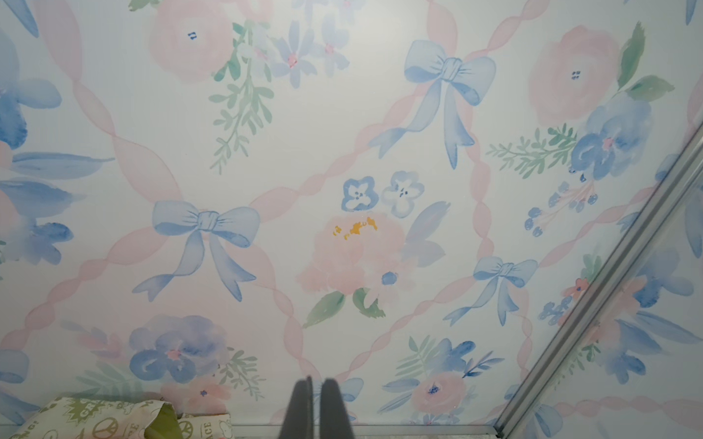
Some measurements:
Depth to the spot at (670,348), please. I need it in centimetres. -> The camera is 66.8 centimetres from the spot at (670,348).
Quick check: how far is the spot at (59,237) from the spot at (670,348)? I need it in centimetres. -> 100.7 centimetres
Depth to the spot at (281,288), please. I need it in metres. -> Looks like 0.531 metres.
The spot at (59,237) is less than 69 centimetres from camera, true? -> yep
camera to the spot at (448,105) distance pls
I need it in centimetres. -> It's roughly 49.6 centimetres from the lens.
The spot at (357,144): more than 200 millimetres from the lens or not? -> yep
